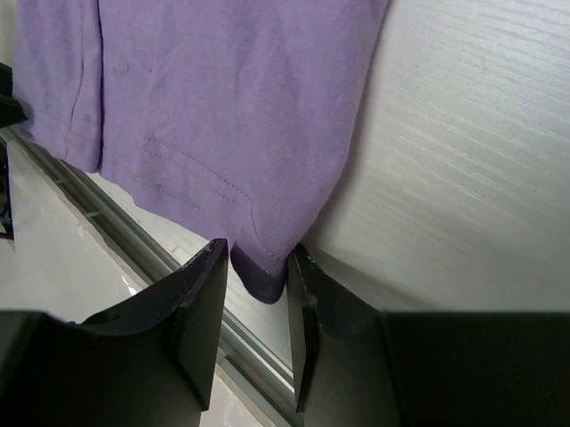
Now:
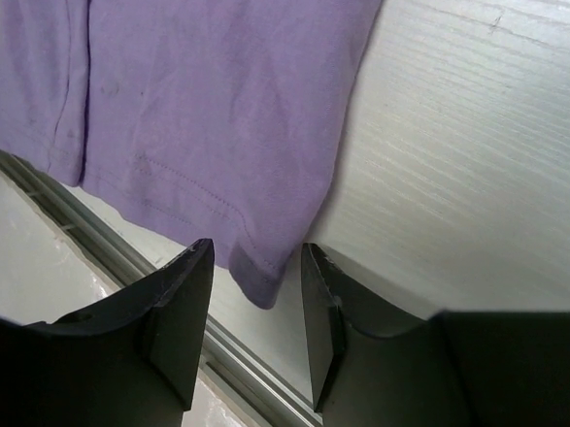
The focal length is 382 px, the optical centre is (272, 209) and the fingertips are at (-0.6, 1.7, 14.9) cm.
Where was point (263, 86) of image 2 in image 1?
[271, 52]
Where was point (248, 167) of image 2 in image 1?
[253, 144]
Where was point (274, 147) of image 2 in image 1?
[281, 120]
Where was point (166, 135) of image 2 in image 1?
[174, 114]
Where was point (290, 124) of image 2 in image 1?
[301, 94]
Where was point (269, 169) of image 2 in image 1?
[275, 146]
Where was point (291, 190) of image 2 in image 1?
[300, 171]
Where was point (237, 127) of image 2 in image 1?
[242, 100]
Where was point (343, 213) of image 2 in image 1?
[364, 196]
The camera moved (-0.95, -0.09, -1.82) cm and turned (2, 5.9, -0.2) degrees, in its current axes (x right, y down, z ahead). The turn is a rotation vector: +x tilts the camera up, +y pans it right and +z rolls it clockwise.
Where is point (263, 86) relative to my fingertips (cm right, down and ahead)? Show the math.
Same point in image 1: (271, 52)
Lens distortion: small
Corrected for the turn = (271, 52) rotated by (-2, -5.9, 0.2) degrees = (232, 67)
Parallax in x = 232 - 263 = -31 px
Pixels from centre = 232 - 272 = -40 px
Depth = (focal length × move right - pixels from centre × move ahead) / parallax = (382 × (-0.95) - (-40) × (-1.82)) / (-31) = (-362.9 - 72.8) / (-31) = -435.7 / (-31) = 14.1 cm
Right of the camera = (x - centre x) × depth / focal length = (263 - 272) × 14.1 / 382 = -0.3 cm
Down from the camera = (y - centre y) × depth / focal length = (86 - 209) × 14.1 / 382 = -4.5 cm
Offset = (right, down, depth) - fingertips = (-0.3, -4.5, 14.1) - (-0.6, 1.7, 14.9) = (0.3, -6.2, -0.8) cm
Between the fingers? no
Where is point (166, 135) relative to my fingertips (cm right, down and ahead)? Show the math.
Same point in image 1: (174, 114)
Lens distortion: small
Corrected for the turn = (174, 114) rotated by (-2, -5.9, 0.2) degrees = (132, 125)
Parallax in x = 132 - 166 = -34 px
Pixels from centre = 132 - 272 = -140 px
Depth = (focal length × move right - pixels from centre × move ahead) / parallax = (382 × (-0.95) - (-140) × (-1.82)) / (-34) = (-362.9 - 254.8) / (-34) = -617.7 / (-34) = 18.2 cm
Right of the camera = (x - centre x) × depth / focal length = (166 - 272) × 18.2 / 382 = -5.1 cm
Down from the camera = (y - centre y) × depth / focal length = (135 - 209) × 18.2 / 382 = -3.5 cm
Offset = (right, down, depth) - fingertips = (-5.1, -3.5, 18.2) - (-0.6, 1.7, 14.9) = (-4.5, -5.2, 3.3) cm
Between the fingers? no
